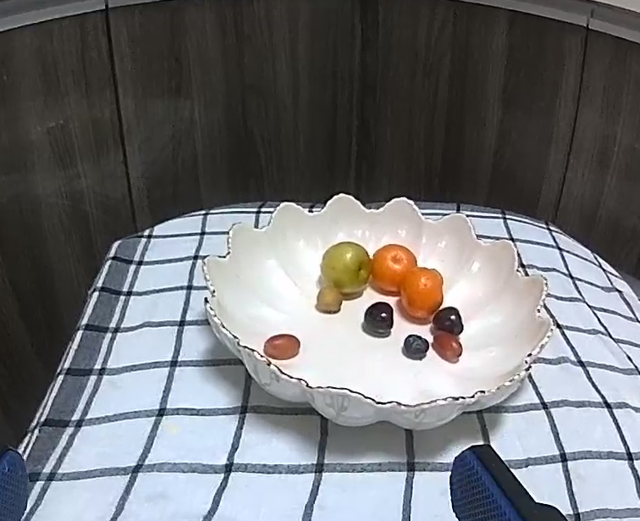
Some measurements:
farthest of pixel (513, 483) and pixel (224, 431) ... Pixel (224, 431)
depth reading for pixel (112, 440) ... 33.3 centimeters
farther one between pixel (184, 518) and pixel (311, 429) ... Pixel (311, 429)
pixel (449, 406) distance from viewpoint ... 29.8 centimeters
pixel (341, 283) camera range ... 47.3 centimeters
